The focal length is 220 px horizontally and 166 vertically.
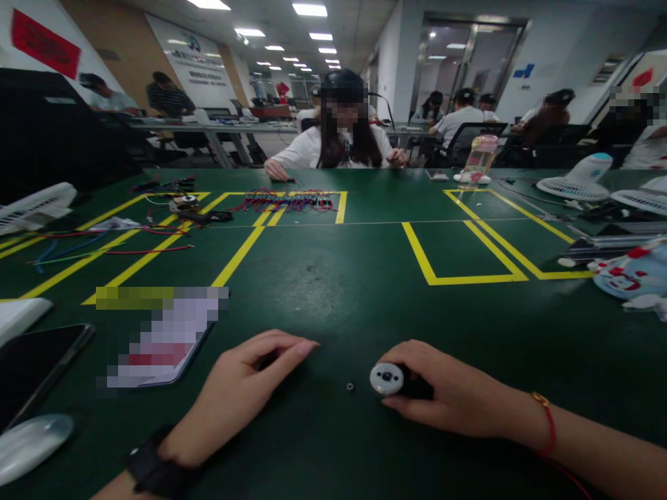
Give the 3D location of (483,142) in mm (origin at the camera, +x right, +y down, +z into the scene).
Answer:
(461, -441, 572)

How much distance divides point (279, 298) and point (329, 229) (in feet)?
0.879

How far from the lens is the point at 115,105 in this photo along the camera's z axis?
10.903 ft

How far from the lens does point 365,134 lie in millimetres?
1027

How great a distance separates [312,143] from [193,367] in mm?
1174

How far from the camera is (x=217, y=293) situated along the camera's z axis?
394 millimetres

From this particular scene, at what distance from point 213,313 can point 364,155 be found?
3.431 ft

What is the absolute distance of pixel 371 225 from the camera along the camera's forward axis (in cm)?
56.0

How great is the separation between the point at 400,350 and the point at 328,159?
3.678 feet

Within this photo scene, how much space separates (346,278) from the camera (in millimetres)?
396

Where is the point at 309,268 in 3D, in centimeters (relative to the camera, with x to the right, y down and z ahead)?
(-4.0, 4.6, 43.6)

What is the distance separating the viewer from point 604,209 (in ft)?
1.528

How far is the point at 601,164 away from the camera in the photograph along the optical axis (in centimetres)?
52.7

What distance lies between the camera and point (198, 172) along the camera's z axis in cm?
105.6

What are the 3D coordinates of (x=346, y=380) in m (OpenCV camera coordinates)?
(0.018, 0.197, 0.248)

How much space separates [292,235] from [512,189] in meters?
0.818

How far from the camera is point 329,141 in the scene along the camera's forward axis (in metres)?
1.035

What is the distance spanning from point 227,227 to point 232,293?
0.289 meters
